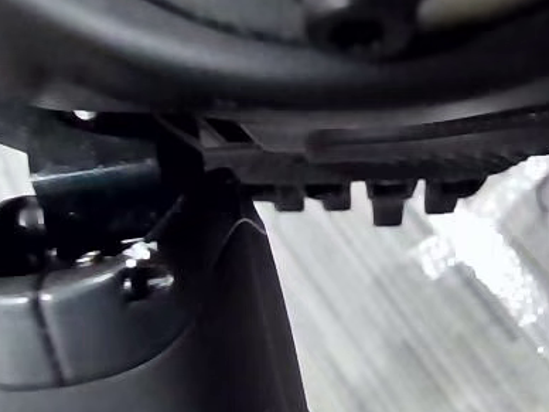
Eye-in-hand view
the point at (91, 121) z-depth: 0.070m
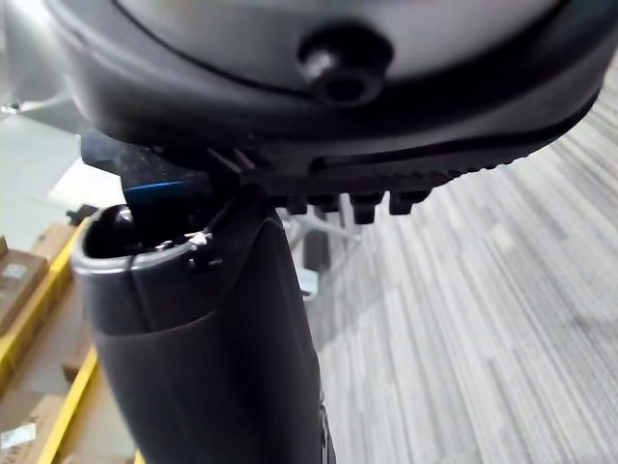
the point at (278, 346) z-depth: 0.070m
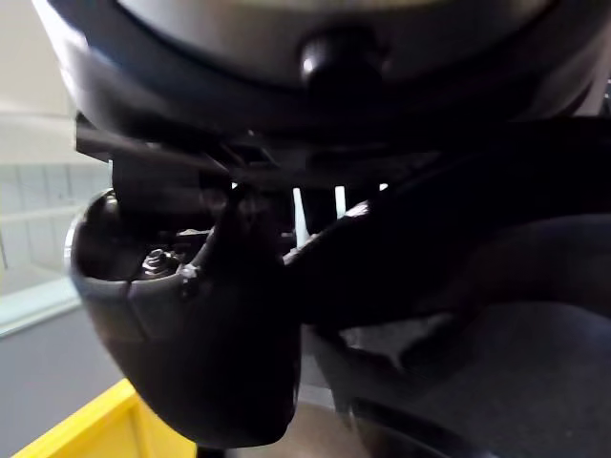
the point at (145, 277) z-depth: 0.066m
